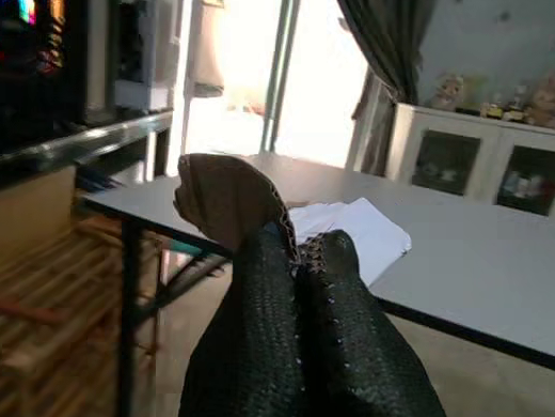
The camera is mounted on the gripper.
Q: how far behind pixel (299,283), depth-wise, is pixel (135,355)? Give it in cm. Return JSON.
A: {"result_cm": 69.9}
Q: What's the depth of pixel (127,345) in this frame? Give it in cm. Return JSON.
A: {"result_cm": 75.8}
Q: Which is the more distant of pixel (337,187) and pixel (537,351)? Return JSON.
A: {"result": "pixel (337,187)"}
